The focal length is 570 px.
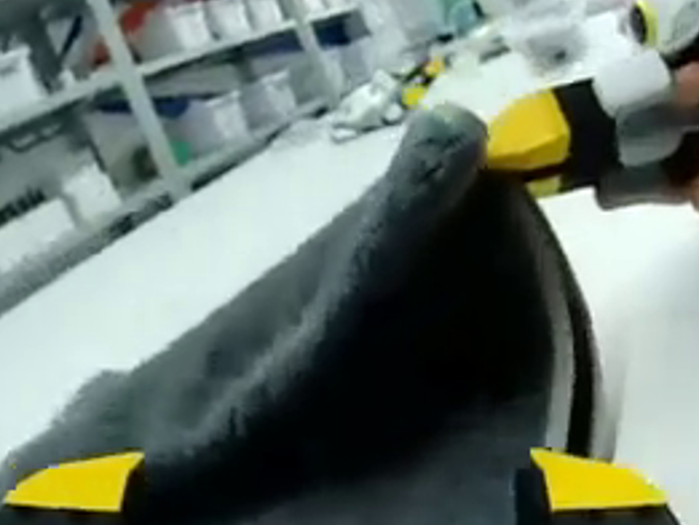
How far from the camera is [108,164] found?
2983mm

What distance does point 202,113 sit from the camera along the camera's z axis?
3.034 m

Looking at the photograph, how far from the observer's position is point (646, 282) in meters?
0.304

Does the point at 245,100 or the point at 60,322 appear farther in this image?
the point at 245,100

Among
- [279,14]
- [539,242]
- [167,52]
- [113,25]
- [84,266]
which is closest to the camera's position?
[539,242]

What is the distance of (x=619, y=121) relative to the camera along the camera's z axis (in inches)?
8.11

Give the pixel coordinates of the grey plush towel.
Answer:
(344, 454)

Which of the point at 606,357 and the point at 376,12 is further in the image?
the point at 376,12

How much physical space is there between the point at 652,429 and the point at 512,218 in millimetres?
111

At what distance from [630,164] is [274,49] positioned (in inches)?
169.80

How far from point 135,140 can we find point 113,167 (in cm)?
23.4

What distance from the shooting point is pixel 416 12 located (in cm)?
553.7

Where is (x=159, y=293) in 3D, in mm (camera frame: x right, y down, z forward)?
(-230, 40, 660)

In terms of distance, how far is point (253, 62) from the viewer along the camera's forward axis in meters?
4.034

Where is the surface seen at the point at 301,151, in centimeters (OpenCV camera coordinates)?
(-10.5, -24.1, 121.4)

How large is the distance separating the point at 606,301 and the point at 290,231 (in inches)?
17.75

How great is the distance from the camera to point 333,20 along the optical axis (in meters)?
4.867

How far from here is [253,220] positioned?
31.88 inches
